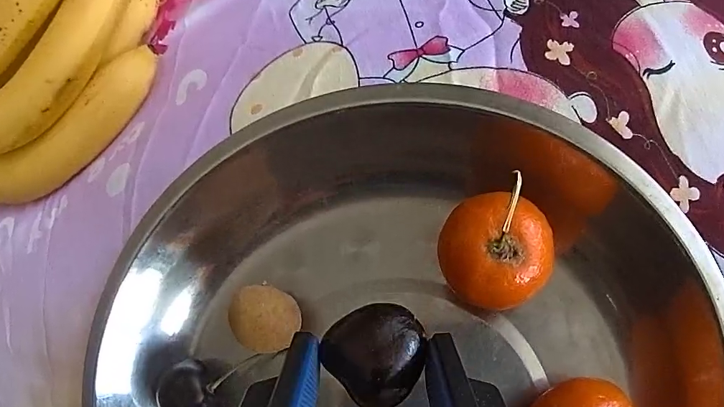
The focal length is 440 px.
> Tell me whether the dark fruit at pixel 377,349 needs to go down or up in the image to reach the steel bowl at pixel 329,200.
up
> To reach where the dark fruit at pixel 377,349 sits, must the steel bowl at pixel 329,200 move closer to the camera or farther from the camera?
closer
> Is the dark fruit at pixel 377,349 too wide to grasp if the fingers open to 4 centimetres? Write 1 for yes and 0 for no.
0
